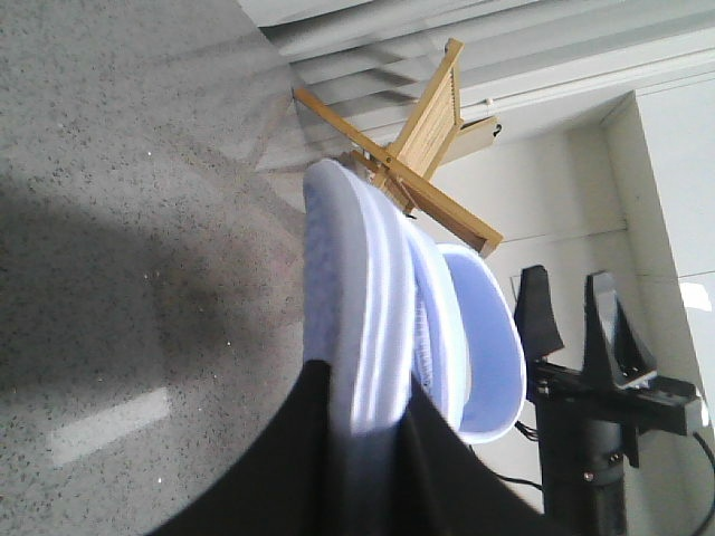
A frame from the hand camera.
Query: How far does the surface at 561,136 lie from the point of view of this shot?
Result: 181 centimetres or so.
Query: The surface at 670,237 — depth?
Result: Depth: 148 centimetres.
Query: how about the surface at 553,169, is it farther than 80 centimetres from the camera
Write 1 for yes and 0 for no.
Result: 1
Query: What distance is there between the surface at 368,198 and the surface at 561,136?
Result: Approximately 185 centimetres.
